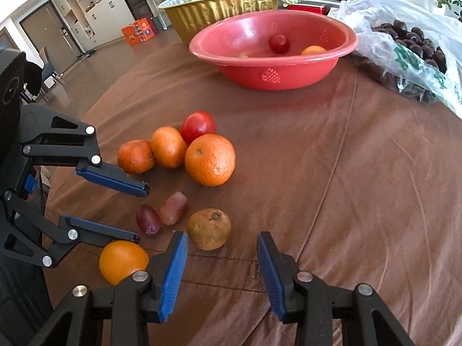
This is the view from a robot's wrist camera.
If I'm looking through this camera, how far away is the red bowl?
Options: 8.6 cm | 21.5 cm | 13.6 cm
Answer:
13.6 cm
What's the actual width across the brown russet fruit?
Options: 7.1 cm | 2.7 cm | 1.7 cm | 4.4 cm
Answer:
2.7 cm
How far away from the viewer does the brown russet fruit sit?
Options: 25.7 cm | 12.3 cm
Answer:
12.3 cm
